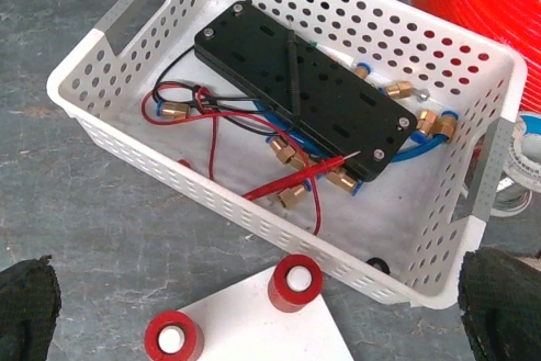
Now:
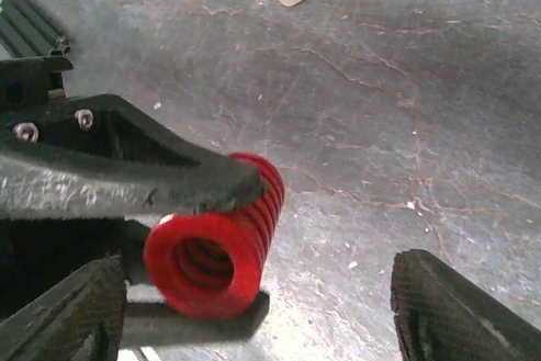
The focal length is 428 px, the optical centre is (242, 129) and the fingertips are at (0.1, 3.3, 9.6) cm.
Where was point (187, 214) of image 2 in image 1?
out of view
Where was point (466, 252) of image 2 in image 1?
[68, 331]
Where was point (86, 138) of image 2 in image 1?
out of view
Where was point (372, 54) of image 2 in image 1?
out of view
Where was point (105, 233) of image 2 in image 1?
out of view
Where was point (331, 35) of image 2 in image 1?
out of view
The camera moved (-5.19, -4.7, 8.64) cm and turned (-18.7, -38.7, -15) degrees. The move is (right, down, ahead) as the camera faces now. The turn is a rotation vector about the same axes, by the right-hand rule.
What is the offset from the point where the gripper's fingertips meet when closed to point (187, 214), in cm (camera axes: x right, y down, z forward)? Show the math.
Match in image 1: out of view, so can't triangulate
Depth ≈ 9.6 cm
Right of the camera = (x − centre x) × depth ÷ focal length = (187 − 242) × 9.6 ÷ 428 = -1.2 cm
Down from the camera = (y − centre y) × depth ÷ focal length = (214 − 129) × 9.6 ÷ 428 = 1.9 cm
From the fingertips = (right, down, depth) − fingertips = (-1.2, 1.9, 9.6) − (0.1, 3.3, 9.6) = (-1.3, -1.4, 0.0) cm
Is that point where the fingertips would close? maybe
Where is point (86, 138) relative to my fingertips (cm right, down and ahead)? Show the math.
Match in image 1: out of view, so can't triangulate
Depth ≈ 13.5 cm
Right of the camera = (x − centre x) × depth ÷ focal length = (86 − 242) × 13.5 ÷ 428 = -4.9 cm
Down from the camera = (y − centre y) × depth ÷ focal length = (138 − 129) × 13.5 ÷ 428 = 0.3 cm
From the fingertips = (right, down, depth) − fingertips = (-4.9, 0.3, 13.5) − (0.1, 3.3, 9.6) = (-5.0, -3.0, 3.9) cm
Is that point where the fingertips would close? no
